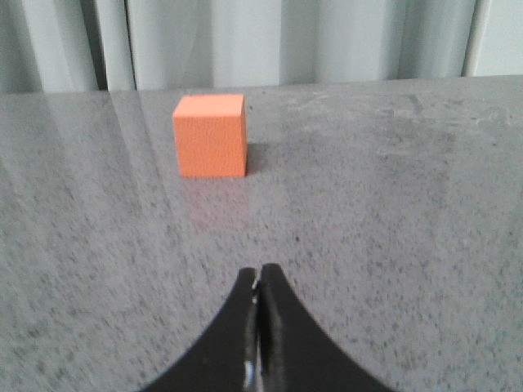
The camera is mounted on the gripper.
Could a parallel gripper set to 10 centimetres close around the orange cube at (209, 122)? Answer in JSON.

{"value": true}

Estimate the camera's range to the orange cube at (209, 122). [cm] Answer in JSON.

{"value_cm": 34.6}

